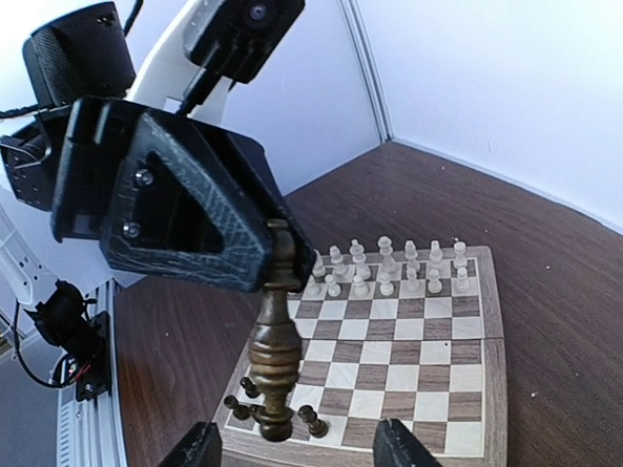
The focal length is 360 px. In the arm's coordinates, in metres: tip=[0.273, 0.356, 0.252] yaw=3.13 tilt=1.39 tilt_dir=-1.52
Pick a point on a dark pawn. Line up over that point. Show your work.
Dark pawn: at (241, 411)
Spot straight below the gripper: below the image
Gap right in the image ≈ -0.122 m
Gap up in the image ≈ 0.135 m
Image right, in the arm's axes = (cos(yaw), sin(yaw)) = (cos(3.13), sin(3.13)) = (-1.000, 0.012)
Image up, in the arm's axes = (-sin(yaw), cos(yaw)) = (-0.012, -1.000)
Move = gap right × image right + gap up × image up = -0.122 × (-1.000, 0.012) + 0.135 × (-0.012, -1.000) = (0.120, -0.136) m
Goal = tip + move = (0.273, 0.356) + (0.120, -0.136) = (0.393, 0.220) m
Distance to move = √(0.120² + (-0.136)²) = 0.181 m
Lined up already (within 0.02 m)? 0.181 ≥ 0.02, so no
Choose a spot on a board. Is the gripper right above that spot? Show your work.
Board: at (414, 357)
Spot straight below the gripper: below the image
Gap right in the image ≈ 0.056 m
Gap up in the image ≈ 0.165 m
Image right, in the arm's axes = (cos(yaw), sin(yaw)) = (cos(3.13), sin(3.13)) = (-1.000, 0.012)
Image up, in the arm's axes = (-sin(yaw), cos(yaw)) = (-0.012, -1.000)
Move = gap right × image right + gap up × image up = 0.056 × (-1.000, 0.012) + 0.165 × (-0.012, -1.000) = (-0.058, -0.164) m
Goal = tip + move = (0.273, 0.356) + (-0.058, -0.164) = (0.215, 0.192) m
Distance to move = √((-0.058)² + (-0.164)²) = 0.174 m
Lined up (within 0.02 m)? 0.174 ≥ 0.02, so no
